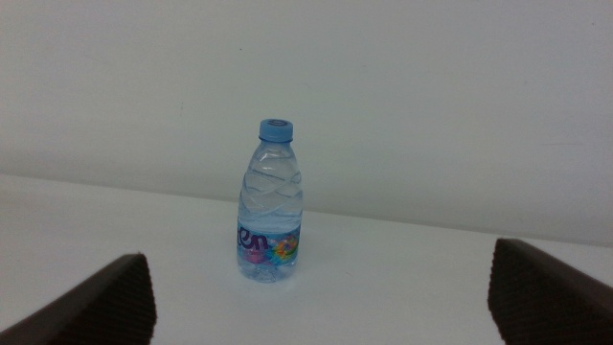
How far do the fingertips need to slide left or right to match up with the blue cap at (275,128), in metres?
0.034 metres left.
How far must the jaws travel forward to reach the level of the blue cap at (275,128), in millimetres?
284 millimetres.
